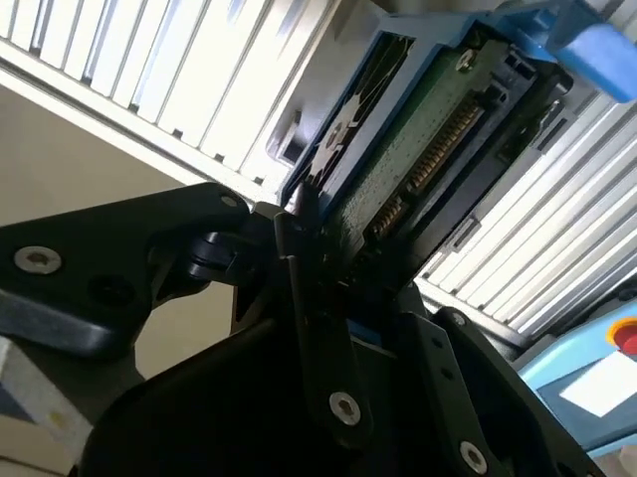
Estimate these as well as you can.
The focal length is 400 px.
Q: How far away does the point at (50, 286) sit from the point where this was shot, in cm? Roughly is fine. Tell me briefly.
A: Approximately 6 cm.
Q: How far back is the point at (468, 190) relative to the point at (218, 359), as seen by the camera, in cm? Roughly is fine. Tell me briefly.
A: Roughly 3 cm.
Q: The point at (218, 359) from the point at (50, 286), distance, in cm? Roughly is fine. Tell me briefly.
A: It comes to 3 cm.
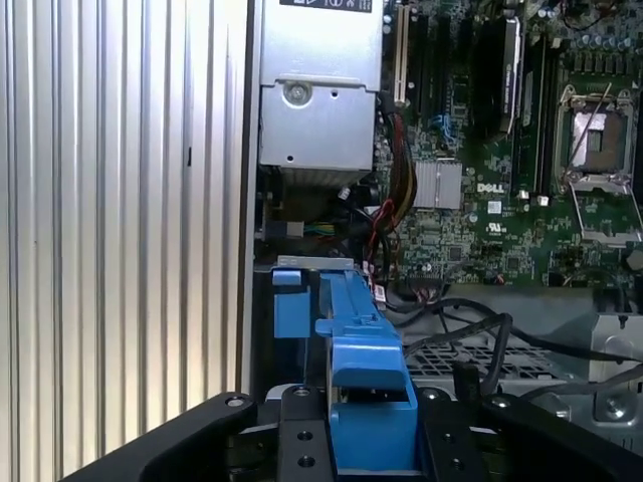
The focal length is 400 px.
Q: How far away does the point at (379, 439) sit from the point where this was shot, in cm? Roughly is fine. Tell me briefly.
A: Approximately 10 cm.
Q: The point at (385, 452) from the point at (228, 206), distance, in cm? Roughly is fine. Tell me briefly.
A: It comes to 32 cm.
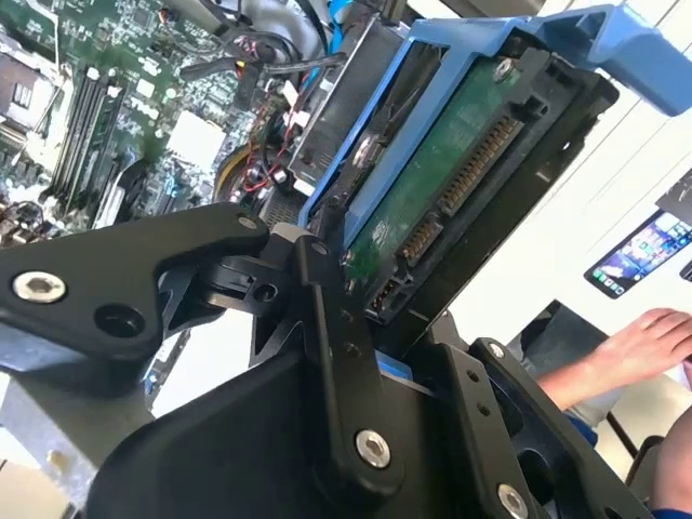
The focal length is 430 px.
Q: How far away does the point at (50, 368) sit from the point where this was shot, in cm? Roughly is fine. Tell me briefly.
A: Approximately 6 cm.
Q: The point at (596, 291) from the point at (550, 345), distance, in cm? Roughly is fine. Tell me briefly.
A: It comes to 43 cm.
